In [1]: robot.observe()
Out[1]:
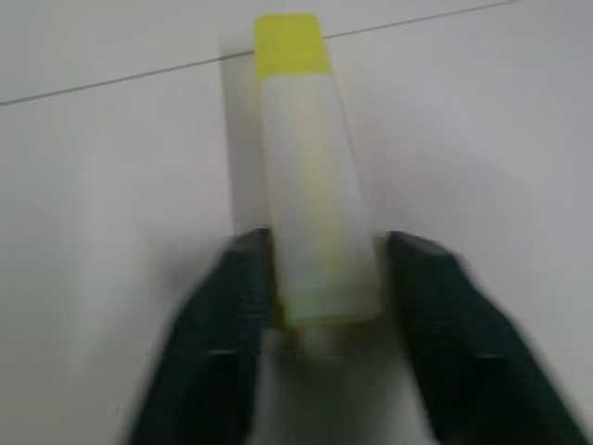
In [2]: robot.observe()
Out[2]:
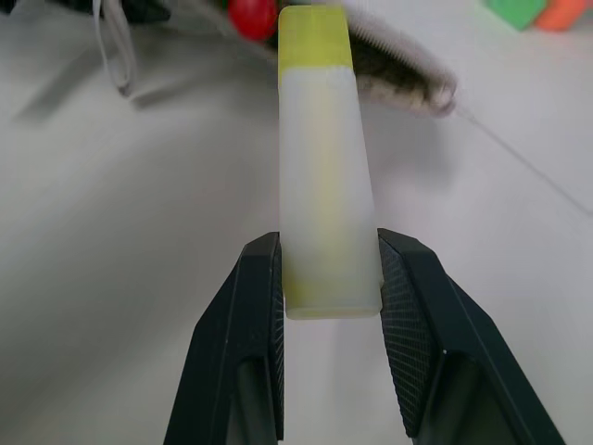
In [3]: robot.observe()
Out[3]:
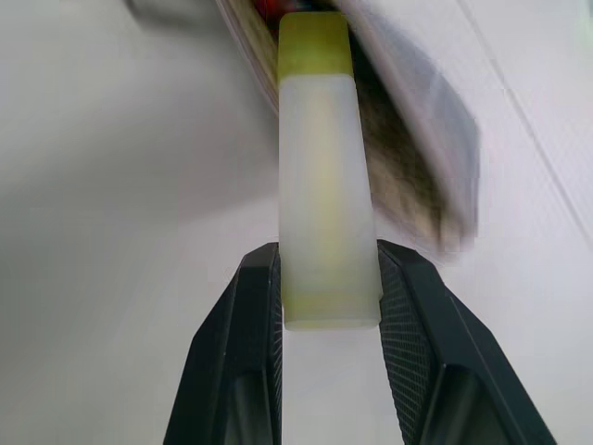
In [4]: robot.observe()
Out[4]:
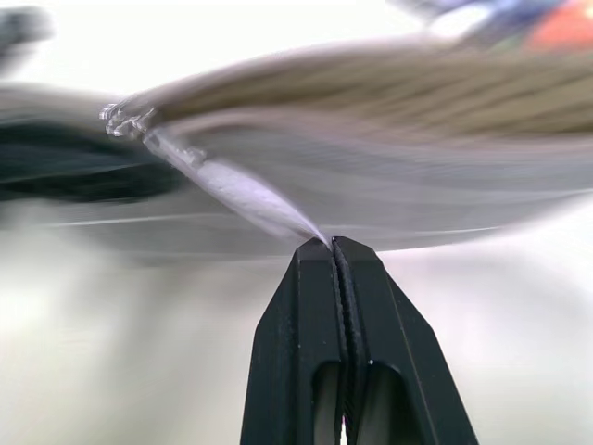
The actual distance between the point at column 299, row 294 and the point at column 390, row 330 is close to 17 millimeters.
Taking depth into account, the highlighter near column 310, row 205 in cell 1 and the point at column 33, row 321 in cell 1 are 77 millimeters apart.
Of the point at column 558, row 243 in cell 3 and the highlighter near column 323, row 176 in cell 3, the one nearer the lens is the highlighter near column 323, row 176 in cell 3.
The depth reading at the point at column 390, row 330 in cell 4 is 62 millimeters.
